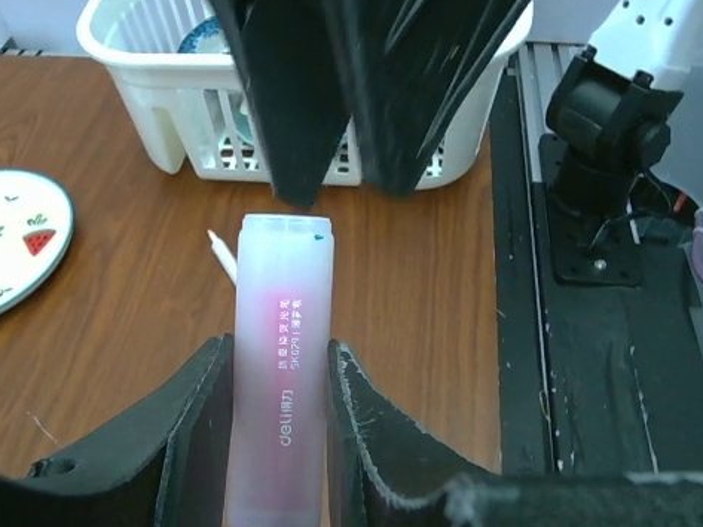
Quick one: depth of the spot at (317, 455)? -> 13.8 centimeters.
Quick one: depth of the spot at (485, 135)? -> 63.7 centimeters.
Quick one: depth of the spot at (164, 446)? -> 8.0 centimeters.
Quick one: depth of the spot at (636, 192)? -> 53.8 centimeters.
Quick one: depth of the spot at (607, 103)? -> 44.5 centimeters.
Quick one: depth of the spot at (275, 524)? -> 13.5 centimeters.
